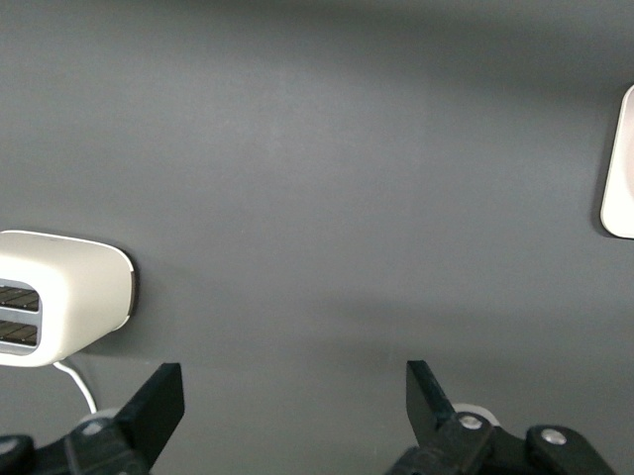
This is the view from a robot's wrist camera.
Between the white toaster seen at (59, 297) and the spot at (50, 396), what's the distance? [m] Digits only.
Answer: 0.308
Tell me the distance between the spot at (79, 200) and the spot at (400, 375). [m] Digits only.
Answer: 0.562
camera to the white toaster seen at (59, 297) longer than camera to the spot at (331, 203)? (yes/no)
Answer: No
How far would I have to move to get from the spot at (358, 116) to the spot at (331, 203) in a straight line? [m] Digits only.
Answer: 0.130
How far from the camera would you say the spot at (511, 48) is? [m] Digits only.
Answer: 0.528
dist the spot at (511, 48) to the spot at (414, 124)? [m] Digits only.
Answer: 0.166
Find the depth of the spot at (358, 116). [m] Digits only.
Answer: 0.548
